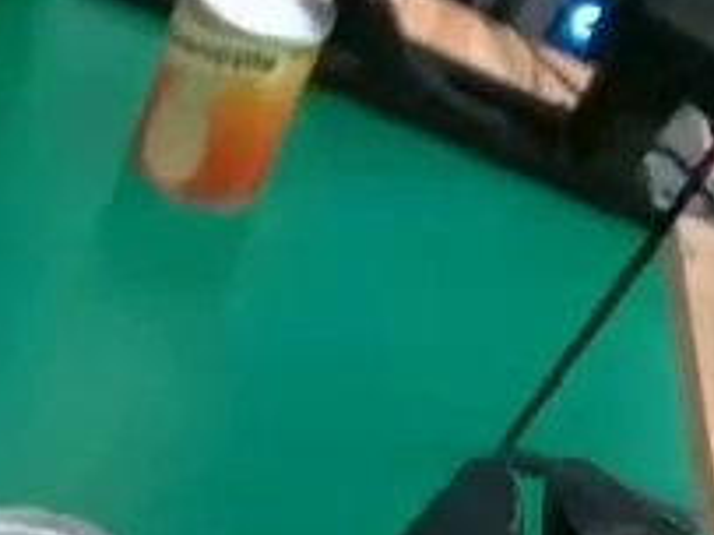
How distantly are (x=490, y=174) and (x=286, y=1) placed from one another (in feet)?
0.649

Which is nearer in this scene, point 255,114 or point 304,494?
point 304,494

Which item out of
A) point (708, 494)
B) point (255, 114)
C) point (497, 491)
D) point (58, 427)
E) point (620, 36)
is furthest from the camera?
point (620, 36)

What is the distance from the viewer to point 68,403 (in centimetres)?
43.5

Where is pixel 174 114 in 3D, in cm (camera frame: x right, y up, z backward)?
(-8.1, 6.8, -52.4)

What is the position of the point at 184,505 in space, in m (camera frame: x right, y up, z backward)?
(-0.062, -0.087, -0.420)

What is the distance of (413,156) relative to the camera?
0.651 m

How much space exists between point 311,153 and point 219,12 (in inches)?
5.39

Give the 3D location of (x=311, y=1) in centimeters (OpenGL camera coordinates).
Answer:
(-1.9, 12.0, -52.9)

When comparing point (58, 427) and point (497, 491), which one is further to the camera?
point (58, 427)

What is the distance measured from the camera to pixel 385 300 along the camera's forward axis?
0.548m

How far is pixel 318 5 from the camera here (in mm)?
530

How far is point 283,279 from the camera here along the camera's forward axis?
531 millimetres

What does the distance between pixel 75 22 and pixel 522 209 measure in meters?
0.263

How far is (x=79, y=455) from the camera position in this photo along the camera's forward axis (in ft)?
1.374

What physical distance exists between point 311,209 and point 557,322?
0.457 feet

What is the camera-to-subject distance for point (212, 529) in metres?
0.416

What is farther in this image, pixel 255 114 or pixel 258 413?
pixel 255 114

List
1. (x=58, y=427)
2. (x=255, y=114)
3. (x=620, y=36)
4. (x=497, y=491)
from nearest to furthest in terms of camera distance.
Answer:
(x=497, y=491) < (x=58, y=427) < (x=255, y=114) < (x=620, y=36)

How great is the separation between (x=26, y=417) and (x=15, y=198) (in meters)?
0.121

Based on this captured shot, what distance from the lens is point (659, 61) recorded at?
63.1cm

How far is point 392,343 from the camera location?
0.526 m

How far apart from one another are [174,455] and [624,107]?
355 millimetres
